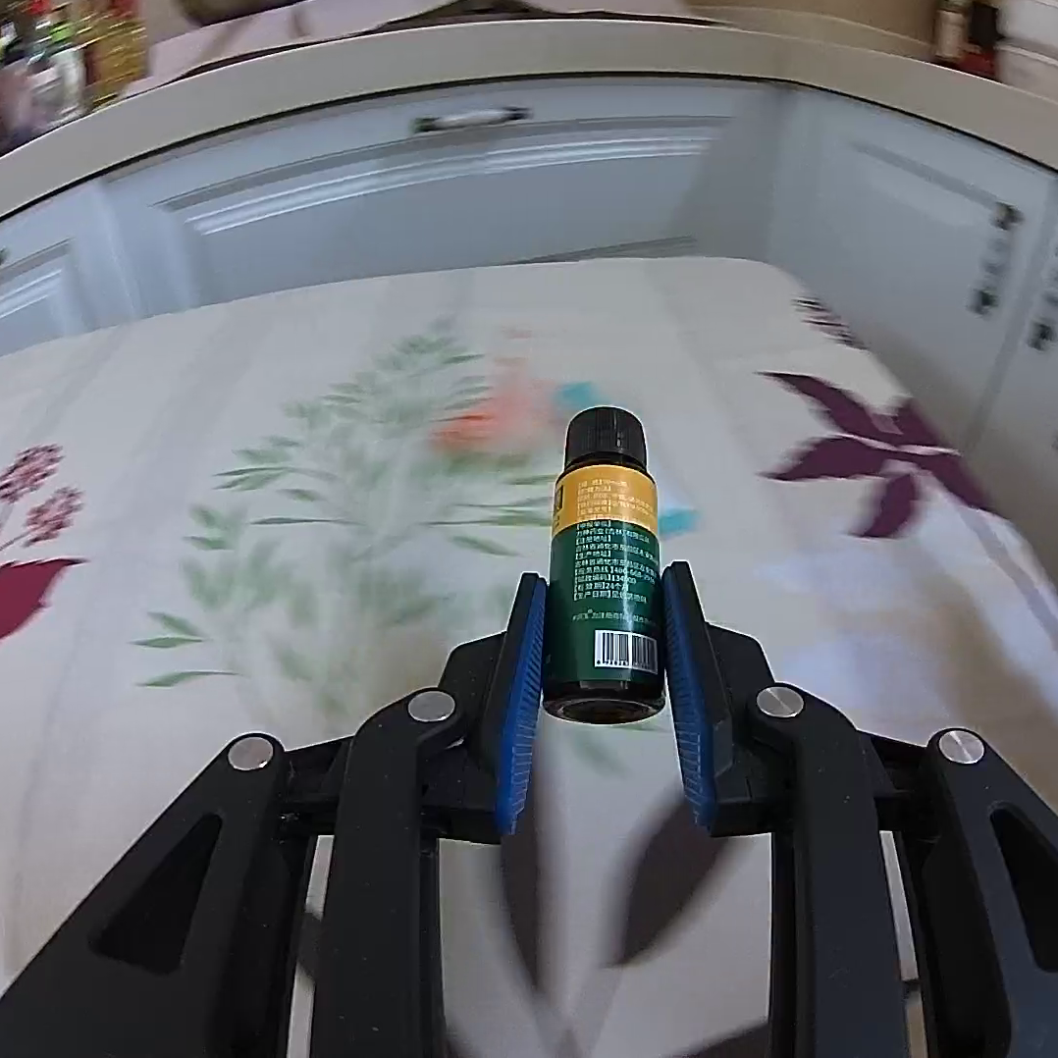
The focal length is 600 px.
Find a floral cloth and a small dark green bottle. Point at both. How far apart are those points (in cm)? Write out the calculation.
Floral cloth: pixel (150, 542), depth: about 20.2 cm
Small dark green bottle: pixel (603, 639), depth: about 10.2 cm
Gap in the image plane: about 19.4 cm
Depth gap = 20.2 - 10.2 = 10.0 cm
Total distance = sqrt(gap in the image plane^2 + depth gap^2) = sqrt(19.4^2 + 10.0^2) = 21.8 cm
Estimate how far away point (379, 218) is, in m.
0.565
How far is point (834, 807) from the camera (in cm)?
5.6
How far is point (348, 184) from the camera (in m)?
0.530
